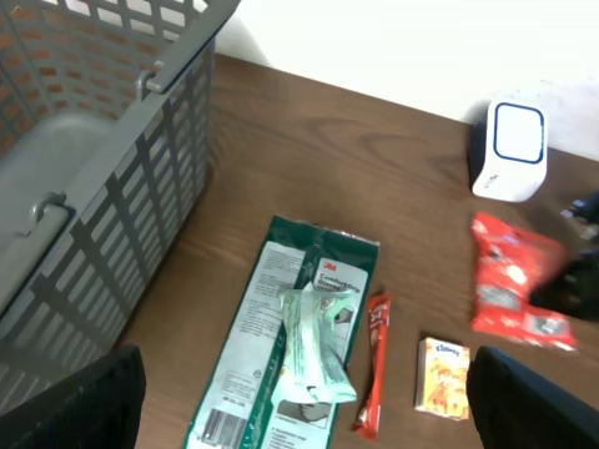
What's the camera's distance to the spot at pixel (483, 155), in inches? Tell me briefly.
In this image, the depth of the spot at pixel (483, 155) is roughly 21.8 in.

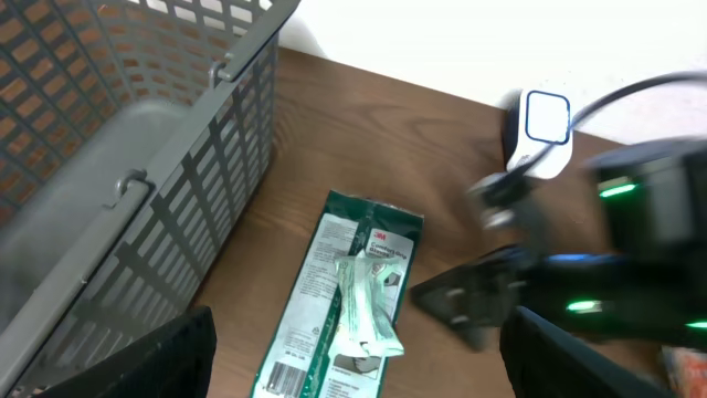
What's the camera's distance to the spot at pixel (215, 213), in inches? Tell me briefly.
In this image, the depth of the spot at pixel (215, 213) is roughly 13.9 in.

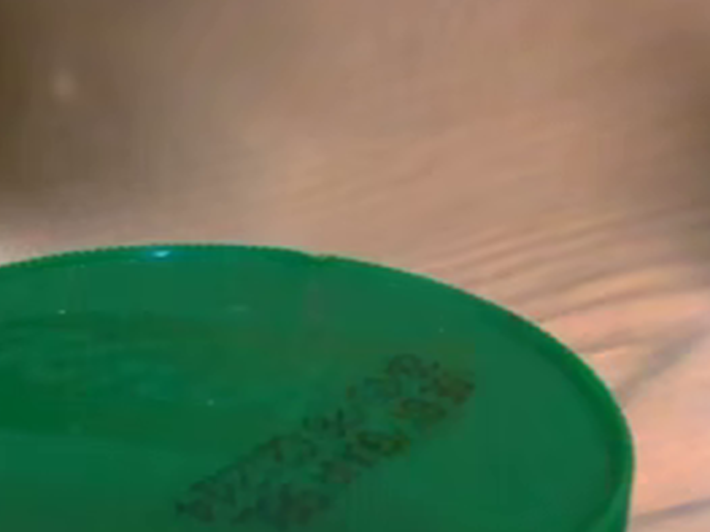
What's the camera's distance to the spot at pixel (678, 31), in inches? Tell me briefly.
In this image, the depth of the spot at pixel (678, 31) is roughly 12.2 in.

